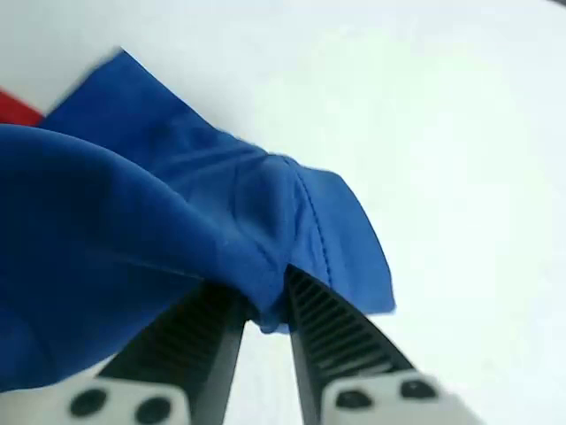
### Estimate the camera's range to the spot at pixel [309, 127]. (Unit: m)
Somewhere near 0.27m.

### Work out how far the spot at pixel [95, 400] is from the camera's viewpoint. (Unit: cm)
Looks like 7cm.

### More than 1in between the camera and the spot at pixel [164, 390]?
yes

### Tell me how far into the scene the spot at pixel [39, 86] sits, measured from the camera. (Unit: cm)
It's roughly 24cm from the lens.

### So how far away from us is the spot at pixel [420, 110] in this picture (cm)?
It's 28cm away.

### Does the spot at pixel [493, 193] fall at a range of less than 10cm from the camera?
no

